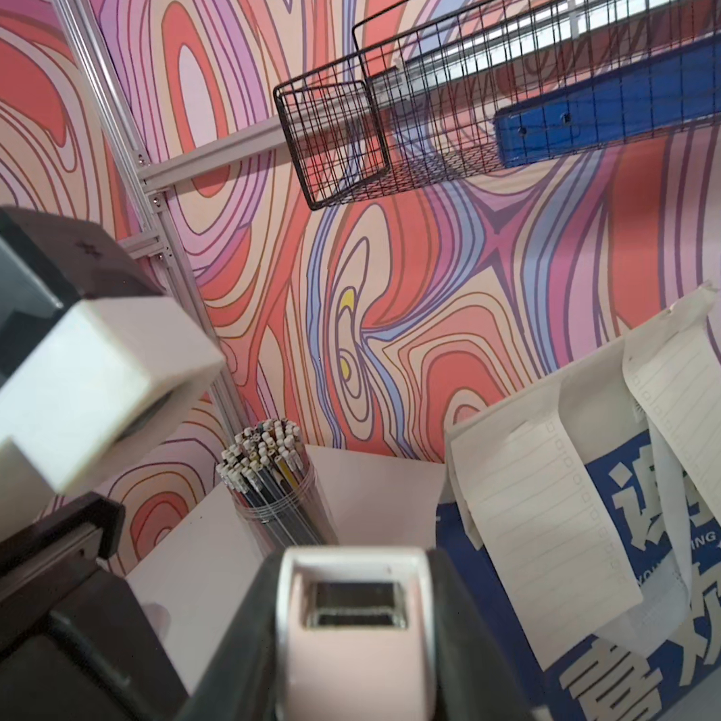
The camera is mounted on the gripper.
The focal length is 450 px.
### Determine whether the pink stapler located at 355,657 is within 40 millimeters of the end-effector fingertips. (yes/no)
Yes.

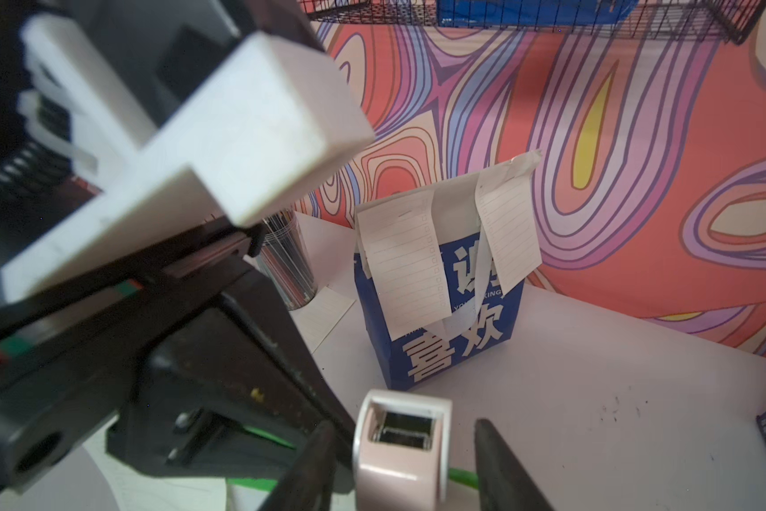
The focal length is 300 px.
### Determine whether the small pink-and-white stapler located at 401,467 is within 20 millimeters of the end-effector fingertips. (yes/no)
Yes.

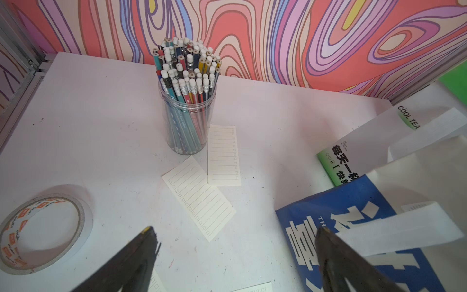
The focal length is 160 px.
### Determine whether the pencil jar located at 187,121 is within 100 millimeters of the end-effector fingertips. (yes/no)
No.

